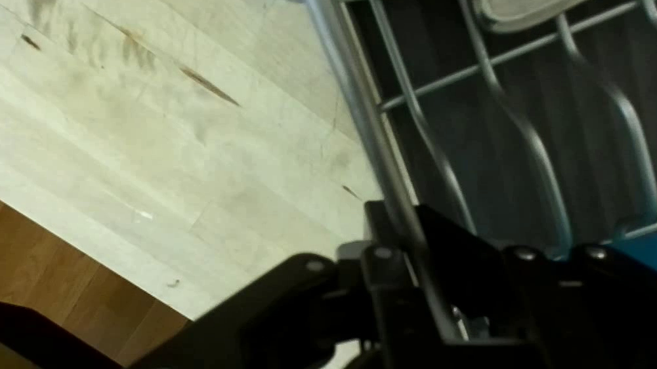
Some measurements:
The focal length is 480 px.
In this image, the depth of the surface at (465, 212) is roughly 24.0 centimeters.
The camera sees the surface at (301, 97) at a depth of 23.7 centimeters.
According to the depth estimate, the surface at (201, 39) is 22.8 centimeters from the camera.
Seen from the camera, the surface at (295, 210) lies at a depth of 25.3 centimeters.
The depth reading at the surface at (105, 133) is 24.1 centimeters.
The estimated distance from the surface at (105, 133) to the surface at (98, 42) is 4.4 centimeters.
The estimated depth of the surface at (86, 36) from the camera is 22.7 centimeters.
